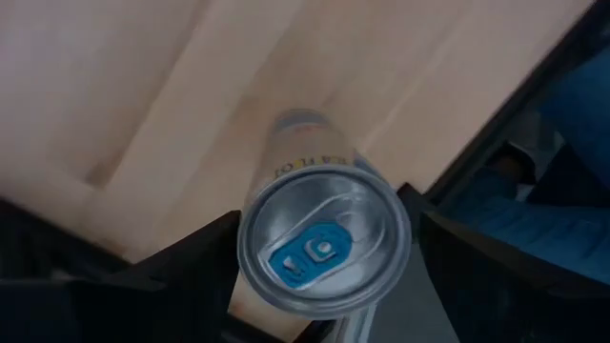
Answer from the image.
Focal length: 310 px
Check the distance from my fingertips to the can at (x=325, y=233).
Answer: 15 millimetres
